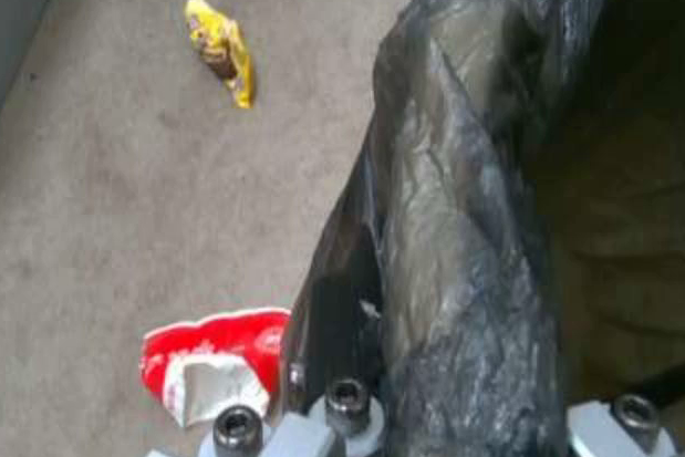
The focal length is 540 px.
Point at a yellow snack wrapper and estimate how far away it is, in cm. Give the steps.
Location: (215, 33)
Opposite edges: (205, 61), (242, 38)
Size in pixels = sqrt((242 - 205)^2 + (61 - 38)^2) = 44 px
True size ≈ 6.0 cm
Depth = focal length * true size / size in pixels = 540 * 6.0 / 44 = 73.6 cm
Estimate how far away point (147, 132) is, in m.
0.727
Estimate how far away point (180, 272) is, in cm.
61.8
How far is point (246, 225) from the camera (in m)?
0.641
